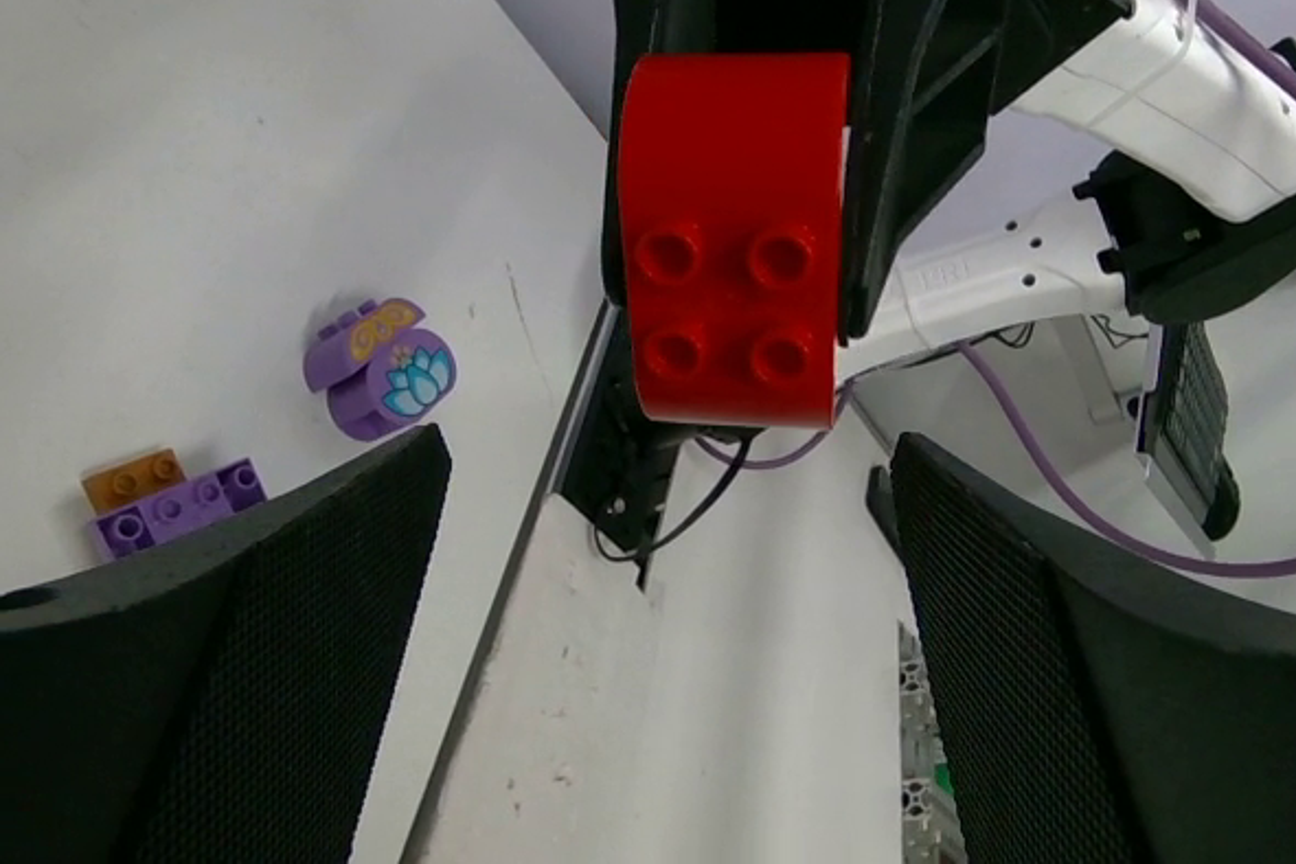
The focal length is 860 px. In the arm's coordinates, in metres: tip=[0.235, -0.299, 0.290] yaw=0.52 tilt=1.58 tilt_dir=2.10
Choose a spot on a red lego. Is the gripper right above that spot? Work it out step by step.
Red lego: pixel (735, 240)
Where the gripper would land: (2, 716)
Gap right in the image ≈ -0.028 m (as if seen from straight overhead; perspective puts the point's pixel right of the landing spot)
Gap up in the image ≈ 0.006 m
Image right, in the arm's axes = (cos(yaw), sin(yaw)) = (cos(0.52), sin(0.52)) = (0.868, 0.497)
Image up, in the arm's axes = (-sin(yaw), cos(yaw)) = (-0.497, 0.868)
Move = gap right × image right + gap up × image up = -0.028 × (0.868, 0.497) + 0.006 × (-0.497, 0.868) = (-0.027, -0.009) m
Goal = tip + move = (0.235, -0.299) + (-0.027, -0.009) = (0.208, -0.308) m
Length of the move = √((-0.027)² + (-0.009)²) = 0.028 m
Lined up (within 0.02 m)? 0.028 ≥ 0.02, so no
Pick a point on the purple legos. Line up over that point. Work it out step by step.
Purple legos: pixel (174, 494)
Where the gripper would land: (2, 716)
Gap right in the image ≈ 0.010 m
Gap up in the image ≈ 0.077 m
Image right, in the arm's axes = (cos(yaw), sin(yaw)) = (cos(0.52), sin(0.52)) = (0.868, 0.497)
Image up, in the arm's axes = (-sin(yaw), cos(yaw)) = (-0.497, 0.868)
Move = gap right × image right + gap up × image up = 0.010 × (0.868, 0.497) + 0.077 × (-0.497, 0.868) = (-0.030, 0.072) m
Goal = tip + move = (0.235, -0.299) + (-0.030, 0.072) = (0.205, -0.227) m
Length of the move = √((-0.030)² + 0.072²) = 0.078 m
Lined up before the move (within 0.02 m)? 0.078 ≥ 0.02, so no
